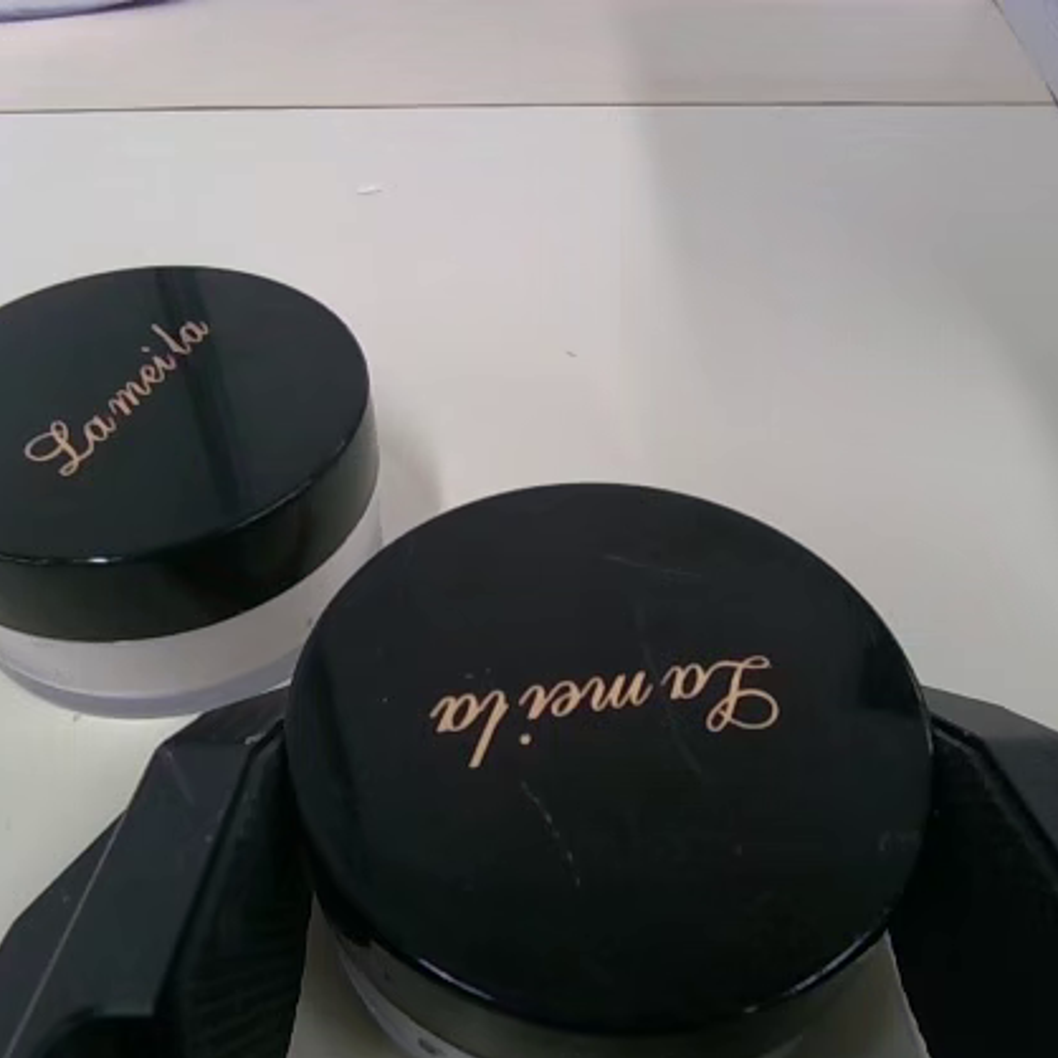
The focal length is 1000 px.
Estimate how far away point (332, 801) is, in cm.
7.3
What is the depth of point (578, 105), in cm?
21.7
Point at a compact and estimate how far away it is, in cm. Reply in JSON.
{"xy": [130, 461], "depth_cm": 10.0}
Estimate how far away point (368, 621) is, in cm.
8.4
